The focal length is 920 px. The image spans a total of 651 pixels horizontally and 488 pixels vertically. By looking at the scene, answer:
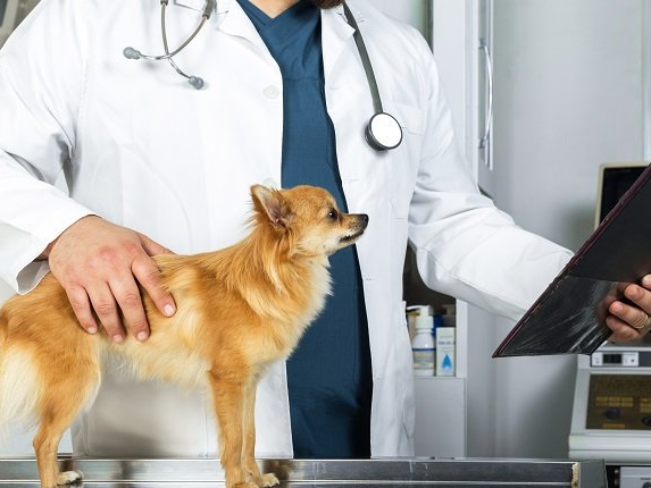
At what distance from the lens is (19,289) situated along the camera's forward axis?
0.95 metres

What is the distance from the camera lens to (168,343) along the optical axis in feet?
2.91

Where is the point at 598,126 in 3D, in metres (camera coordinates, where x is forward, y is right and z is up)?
(2.49, 0.75, 0.32)

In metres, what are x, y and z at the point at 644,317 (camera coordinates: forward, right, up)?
(1.05, 0.37, -0.08)

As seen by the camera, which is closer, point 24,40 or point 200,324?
point 200,324

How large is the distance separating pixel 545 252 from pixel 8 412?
0.69 meters

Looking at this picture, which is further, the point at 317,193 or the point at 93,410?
the point at 93,410

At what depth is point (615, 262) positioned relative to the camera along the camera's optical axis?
90cm

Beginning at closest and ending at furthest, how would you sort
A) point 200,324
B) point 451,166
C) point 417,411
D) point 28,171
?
point 200,324, point 28,171, point 451,166, point 417,411

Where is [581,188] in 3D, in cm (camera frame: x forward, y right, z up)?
(251, 70, 15)

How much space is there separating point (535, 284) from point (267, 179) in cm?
38

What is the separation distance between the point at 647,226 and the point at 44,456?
0.61 metres

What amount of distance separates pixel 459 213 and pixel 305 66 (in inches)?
12.7

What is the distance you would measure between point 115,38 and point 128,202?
0.21 metres

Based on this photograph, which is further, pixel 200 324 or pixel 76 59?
pixel 76 59

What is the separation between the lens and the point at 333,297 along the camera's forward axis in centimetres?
123

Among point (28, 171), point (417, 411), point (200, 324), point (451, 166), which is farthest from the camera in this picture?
point (417, 411)

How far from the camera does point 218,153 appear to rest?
3.78ft

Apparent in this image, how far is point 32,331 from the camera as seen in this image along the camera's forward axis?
0.88 metres

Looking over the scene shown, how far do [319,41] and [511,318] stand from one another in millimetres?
475

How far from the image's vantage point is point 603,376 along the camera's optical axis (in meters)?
1.88

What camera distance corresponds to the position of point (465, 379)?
1842mm

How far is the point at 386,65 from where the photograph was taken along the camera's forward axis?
1332mm
